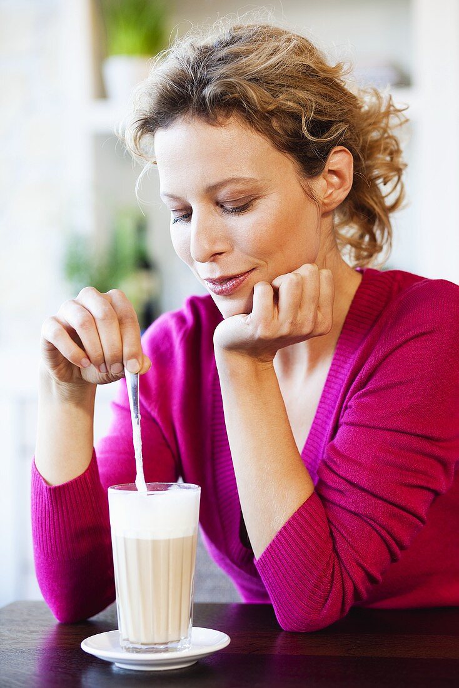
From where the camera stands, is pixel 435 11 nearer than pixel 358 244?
No

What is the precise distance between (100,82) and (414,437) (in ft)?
7.69

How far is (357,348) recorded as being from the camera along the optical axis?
4.39ft

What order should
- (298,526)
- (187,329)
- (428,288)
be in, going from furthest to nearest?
1. (187,329)
2. (428,288)
3. (298,526)

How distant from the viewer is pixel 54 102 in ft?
10.9

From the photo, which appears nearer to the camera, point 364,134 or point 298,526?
point 298,526

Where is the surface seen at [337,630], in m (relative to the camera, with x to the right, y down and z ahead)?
(0.14, 0.36, 1.04)

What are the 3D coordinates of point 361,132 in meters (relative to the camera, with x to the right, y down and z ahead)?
(0.23, -0.37, 1.44)

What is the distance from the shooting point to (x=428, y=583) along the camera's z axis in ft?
4.21

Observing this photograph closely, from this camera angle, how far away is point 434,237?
279 cm

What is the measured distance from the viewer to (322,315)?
1171mm

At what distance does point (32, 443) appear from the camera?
2.89 m

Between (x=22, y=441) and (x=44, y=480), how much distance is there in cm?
175

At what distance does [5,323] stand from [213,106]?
236 cm

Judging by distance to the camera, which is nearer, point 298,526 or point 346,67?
point 298,526

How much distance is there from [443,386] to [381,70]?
2.01 m

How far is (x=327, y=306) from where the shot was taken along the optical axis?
1176mm

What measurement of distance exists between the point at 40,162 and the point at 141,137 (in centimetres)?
203

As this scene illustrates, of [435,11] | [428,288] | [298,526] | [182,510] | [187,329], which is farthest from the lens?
[435,11]

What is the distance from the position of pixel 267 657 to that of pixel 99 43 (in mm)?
2633

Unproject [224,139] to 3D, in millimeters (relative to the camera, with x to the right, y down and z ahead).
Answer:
(-8, -291, 1175)

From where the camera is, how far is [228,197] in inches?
46.1

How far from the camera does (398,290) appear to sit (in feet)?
4.65
